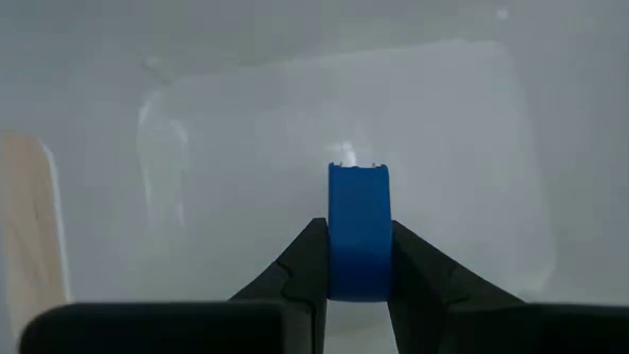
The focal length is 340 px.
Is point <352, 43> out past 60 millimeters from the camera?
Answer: yes
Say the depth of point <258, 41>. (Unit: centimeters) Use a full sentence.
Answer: The range from the camera to point <258, 41> is 15.4 centimeters.
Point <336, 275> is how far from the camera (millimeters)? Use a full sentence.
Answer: In camera coordinates, point <336, 275> has a depth of 84 millimeters.
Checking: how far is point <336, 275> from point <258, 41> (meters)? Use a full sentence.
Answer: The distance separating point <336, 275> and point <258, 41> is roughly 0.113 meters.
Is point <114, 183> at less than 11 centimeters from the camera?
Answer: no
